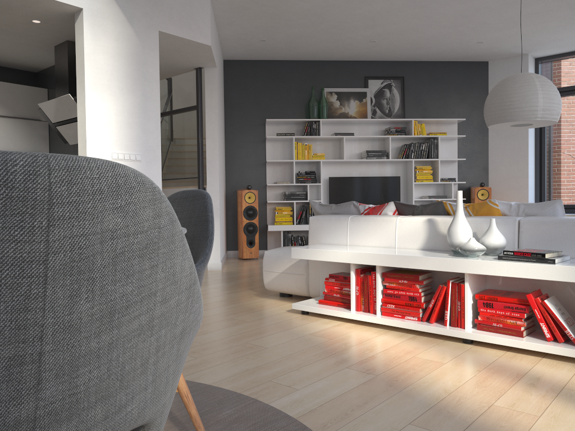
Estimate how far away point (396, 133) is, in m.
7.588
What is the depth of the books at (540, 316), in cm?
274.5
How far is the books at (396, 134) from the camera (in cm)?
758.1
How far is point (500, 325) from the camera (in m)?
2.876
